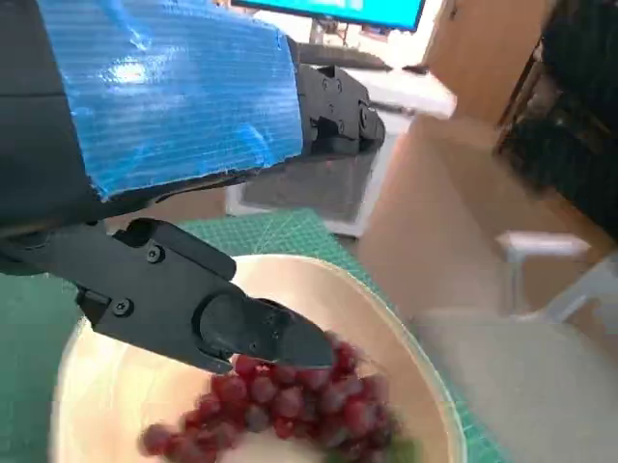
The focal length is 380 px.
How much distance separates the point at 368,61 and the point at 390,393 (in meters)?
1.236

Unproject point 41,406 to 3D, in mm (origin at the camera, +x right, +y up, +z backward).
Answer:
(-180, -117, -254)

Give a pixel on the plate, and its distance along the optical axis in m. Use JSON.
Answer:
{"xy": [107, 381], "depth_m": 0.235}

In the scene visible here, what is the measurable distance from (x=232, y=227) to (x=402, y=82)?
3.224ft

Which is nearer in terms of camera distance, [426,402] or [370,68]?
[426,402]

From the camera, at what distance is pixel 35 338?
29.3 cm

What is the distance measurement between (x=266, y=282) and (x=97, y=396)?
0.151 m

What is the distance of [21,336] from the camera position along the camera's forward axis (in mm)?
293

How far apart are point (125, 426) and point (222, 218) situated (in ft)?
0.903

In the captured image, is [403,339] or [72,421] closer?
[72,421]

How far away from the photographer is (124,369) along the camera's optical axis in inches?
9.98

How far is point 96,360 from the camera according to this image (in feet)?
0.758

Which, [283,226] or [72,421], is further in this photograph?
[283,226]

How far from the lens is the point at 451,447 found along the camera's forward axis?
228 mm

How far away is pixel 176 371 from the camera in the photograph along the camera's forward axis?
288 millimetres

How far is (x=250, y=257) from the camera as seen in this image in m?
0.326

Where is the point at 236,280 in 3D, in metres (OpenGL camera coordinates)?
(-0.061, -0.040, -0.324)

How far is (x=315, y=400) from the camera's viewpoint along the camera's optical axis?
245 millimetres
